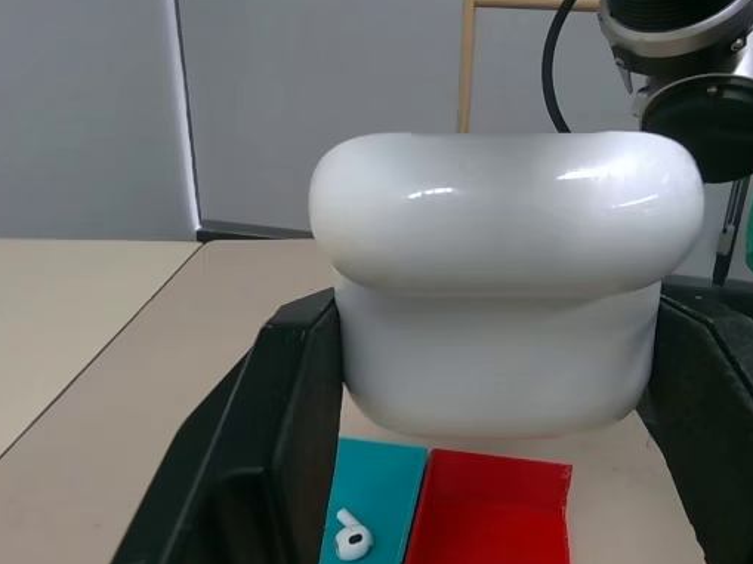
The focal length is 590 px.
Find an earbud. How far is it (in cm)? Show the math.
Location: (354, 541)
Edges: (354, 517), (354, 560)
Apparent span = 560 - 517 = 43 px
Real span: about 2.1 cm
Distance from the camera = focal length * real span / apparent span = 590 * 2.1 / 43 = 28.8 cm
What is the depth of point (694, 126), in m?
0.28
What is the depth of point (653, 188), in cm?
7.2
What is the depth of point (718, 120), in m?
0.27
